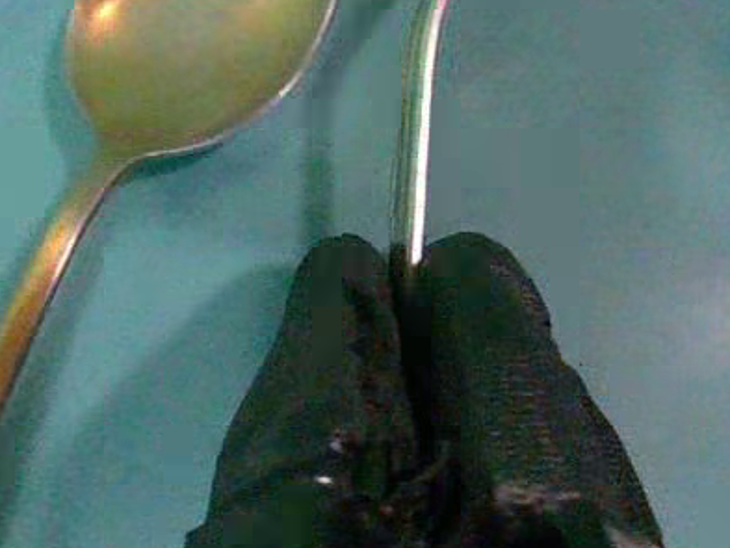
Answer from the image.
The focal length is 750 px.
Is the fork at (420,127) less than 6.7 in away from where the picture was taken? yep
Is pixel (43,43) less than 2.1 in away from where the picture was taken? nope
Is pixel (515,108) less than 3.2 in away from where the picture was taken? nope
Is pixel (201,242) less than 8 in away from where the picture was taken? yep
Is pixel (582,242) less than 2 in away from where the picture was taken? nope
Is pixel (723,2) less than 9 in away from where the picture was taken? yep
